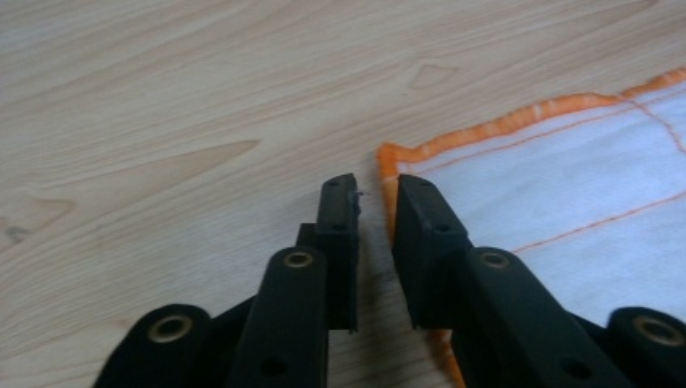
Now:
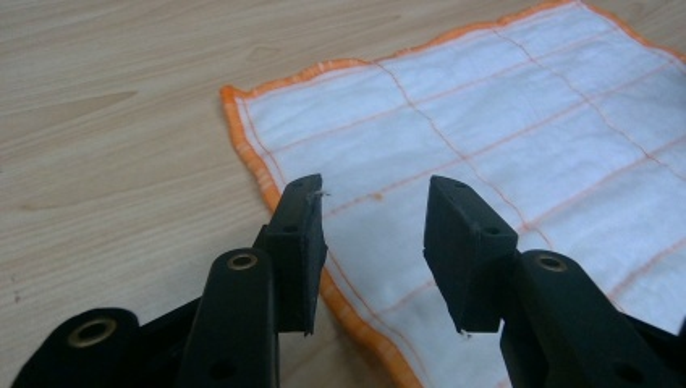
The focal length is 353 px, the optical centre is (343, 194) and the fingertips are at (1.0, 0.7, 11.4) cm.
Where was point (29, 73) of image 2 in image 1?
[137, 109]
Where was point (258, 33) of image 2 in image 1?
[425, 43]
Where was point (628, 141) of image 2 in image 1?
out of view
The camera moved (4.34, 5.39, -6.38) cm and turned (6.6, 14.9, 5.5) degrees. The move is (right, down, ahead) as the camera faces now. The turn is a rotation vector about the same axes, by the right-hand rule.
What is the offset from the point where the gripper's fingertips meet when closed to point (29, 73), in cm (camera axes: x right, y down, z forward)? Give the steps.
Same point in image 1: (137, 109)
Lens distortion: small
Corrected for the turn = (137, 109) rotated by (-6.6, -14.9, -5.5) degrees = (-13, 166)
Shift in y = 166 - 73 = 93 px
Pixels from centre = 166 - 194 = -28 px
Depth = (focal length * move down - pixels from centre * move ahead) / shift = (353 * 5.39 - (-28) * (-6.38)) / 93 = (1902.67 - 178.64) / 93 = 1724.03 / 93 = 18.5 cm
Right of the camera ≈ -16.6 cm
Down from the camera ≈ -6.4 cm
Offset = (right, down, depth) - fingertips = (-16.6, -6.4, 18.5) - (1.0, 0.7, 11.4) = (-17.6, -7.1, 7.1) cm
Between the fingers? no
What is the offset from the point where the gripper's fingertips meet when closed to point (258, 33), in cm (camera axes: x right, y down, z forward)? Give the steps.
Same point in image 1: (425, 43)
Lens distortion: small
Corrected for the turn = (425, 43) rotated by (-6.6, -14.9, -5.5) degrees = (318, 89)
Shift in x = 318 - 258 = 60 px
Pixels from centre = 318 - 343 = -25 px
Depth = (focal length * move right - pixels from centre * move ahead) / shift = (353 * 4.34 - (-25) * (-6.38)) / 60 = (1532.02 - 159.5) / 60 = 1372.52 / 60 = 22.9 cm
Right of the camera ≈ -5.6 cm
Down from the camera ≈ -10.5 cm
Offset = (right, down, depth) - fingertips = (-5.6, -10.5, 22.9) - (1.0, 0.7, 11.4) = (-6.6, -11.2, 11.5) cm
Between the fingers? no
